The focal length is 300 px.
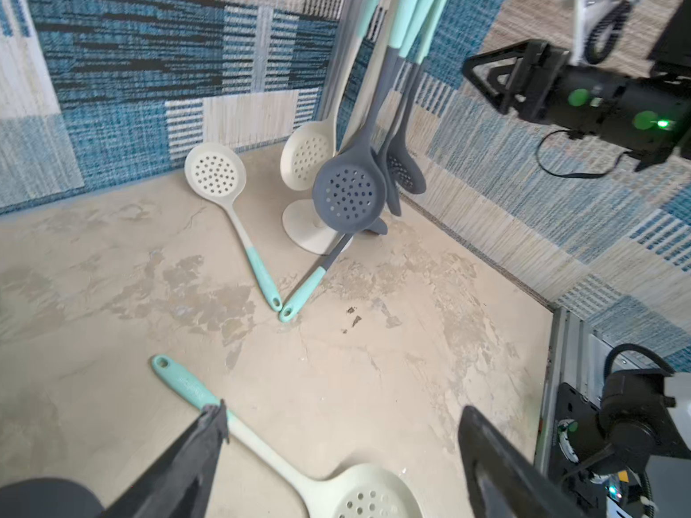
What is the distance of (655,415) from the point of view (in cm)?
33.6

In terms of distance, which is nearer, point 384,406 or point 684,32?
point 684,32

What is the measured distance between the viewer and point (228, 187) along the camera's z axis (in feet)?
1.766

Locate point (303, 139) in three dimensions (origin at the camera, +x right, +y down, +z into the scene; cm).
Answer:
(-6.6, -17.6, 46.2)

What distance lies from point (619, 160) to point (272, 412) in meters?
0.652

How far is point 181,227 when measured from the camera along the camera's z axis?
461 millimetres

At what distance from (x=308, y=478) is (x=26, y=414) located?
10.54 inches

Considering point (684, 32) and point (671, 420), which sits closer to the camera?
point (684, 32)

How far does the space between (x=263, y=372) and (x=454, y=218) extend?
22.11 inches

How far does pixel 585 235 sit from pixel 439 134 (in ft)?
1.134

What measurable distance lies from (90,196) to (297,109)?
479mm

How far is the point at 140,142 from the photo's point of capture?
1.609 ft

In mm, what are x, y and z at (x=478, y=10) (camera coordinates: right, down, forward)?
(242, -424, 531)

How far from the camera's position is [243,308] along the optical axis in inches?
16.16

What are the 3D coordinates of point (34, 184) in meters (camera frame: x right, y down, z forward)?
(-0.435, -0.098, 0.407)

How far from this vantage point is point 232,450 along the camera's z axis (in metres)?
0.308

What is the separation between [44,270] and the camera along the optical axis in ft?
1.160

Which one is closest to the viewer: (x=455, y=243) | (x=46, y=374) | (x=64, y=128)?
(x=46, y=374)

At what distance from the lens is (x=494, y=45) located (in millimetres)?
541

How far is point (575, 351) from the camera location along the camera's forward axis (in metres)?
0.582

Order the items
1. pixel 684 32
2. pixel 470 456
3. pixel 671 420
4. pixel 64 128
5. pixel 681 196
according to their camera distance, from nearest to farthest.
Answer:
1. pixel 470 456
2. pixel 684 32
3. pixel 671 420
4. pixel 64 128
5. pixel 681 196

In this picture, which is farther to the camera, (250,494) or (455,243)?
(455,243)

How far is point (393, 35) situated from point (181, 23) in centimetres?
34.0
